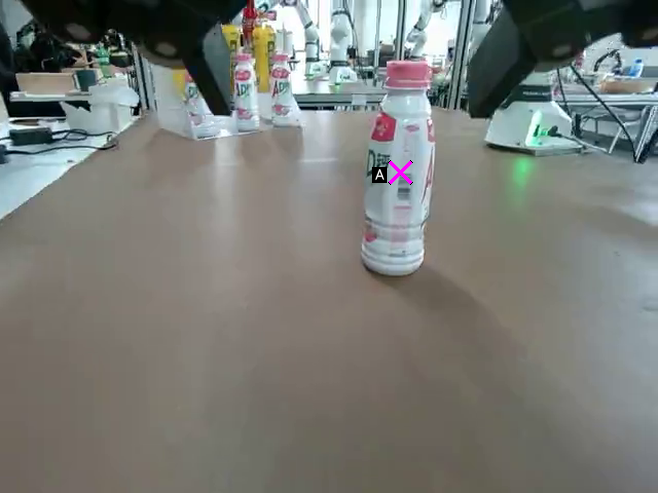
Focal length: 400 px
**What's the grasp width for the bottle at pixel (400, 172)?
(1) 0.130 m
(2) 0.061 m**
2

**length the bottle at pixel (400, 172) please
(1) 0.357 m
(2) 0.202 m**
2

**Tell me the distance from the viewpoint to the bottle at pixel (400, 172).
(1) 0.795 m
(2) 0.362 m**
2

